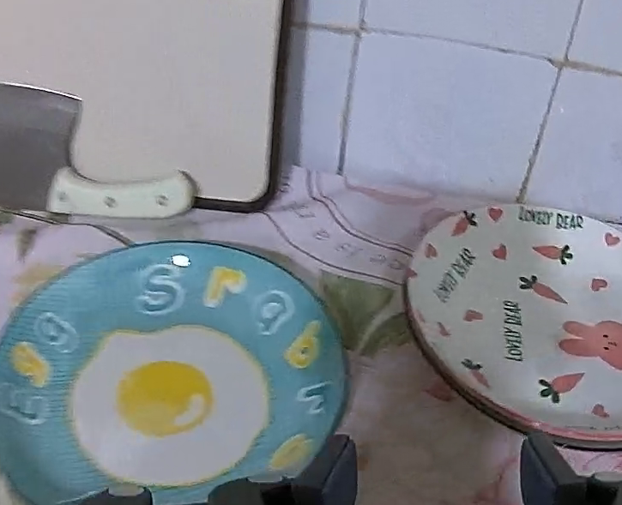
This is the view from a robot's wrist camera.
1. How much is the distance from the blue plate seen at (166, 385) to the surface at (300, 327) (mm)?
83
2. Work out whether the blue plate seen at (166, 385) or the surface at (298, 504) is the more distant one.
blue plate seen at (166, 385)
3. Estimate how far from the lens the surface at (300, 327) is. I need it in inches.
14.3
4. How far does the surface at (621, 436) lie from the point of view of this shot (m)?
0.285
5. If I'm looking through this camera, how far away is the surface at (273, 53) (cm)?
41.3
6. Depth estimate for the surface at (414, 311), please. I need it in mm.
351
